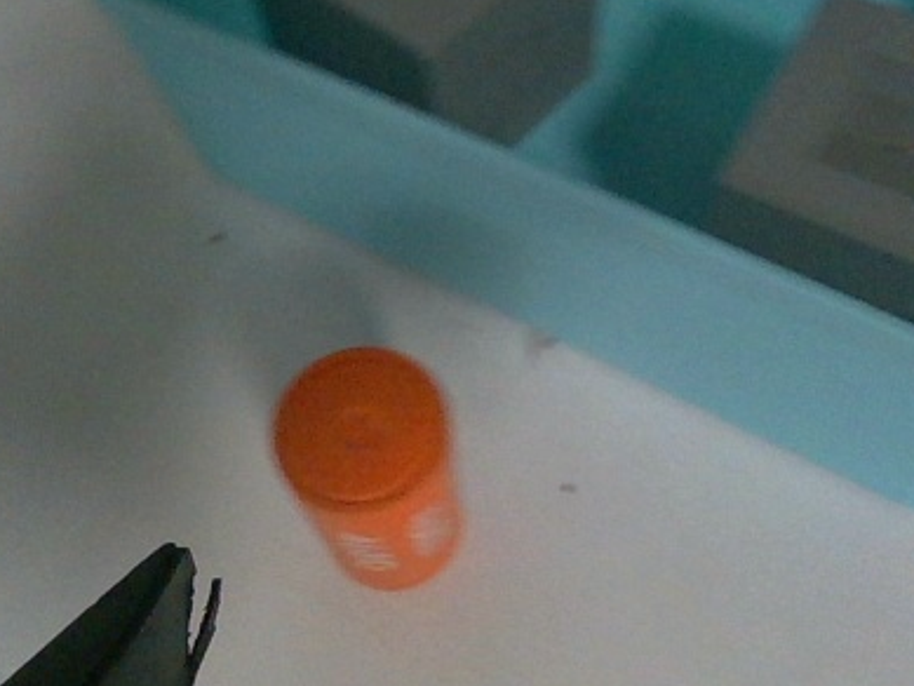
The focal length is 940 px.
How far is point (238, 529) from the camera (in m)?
0.323
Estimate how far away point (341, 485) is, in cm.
23.3
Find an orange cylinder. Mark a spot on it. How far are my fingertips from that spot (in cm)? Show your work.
Where the fingertips would meet: at (532, 552), depth ≈ 10.0 cm
Orange cylinder: at (360, 419), depth ≈ 23.7 cm
Forward = object depth − fingertip depth = 23.7 − 10.0 = 13.7 cm
Right of the fingertips ≈ -3.3 cm
Down from the fingertips ≈ -0.3 cm
Total distance = √(forward² + right² + down²) = √(13.7² + (-3.3)² + (-0.3)²) = 14.1 cm
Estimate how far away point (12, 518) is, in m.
0.328
